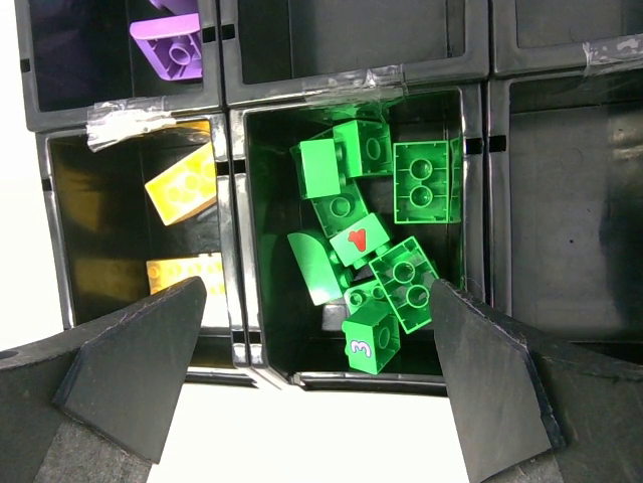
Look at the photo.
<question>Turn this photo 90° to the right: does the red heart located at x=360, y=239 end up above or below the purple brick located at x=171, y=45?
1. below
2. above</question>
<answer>1</answer>
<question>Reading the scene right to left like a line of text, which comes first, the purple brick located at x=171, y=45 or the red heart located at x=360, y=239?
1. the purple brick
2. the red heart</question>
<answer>2</answer>
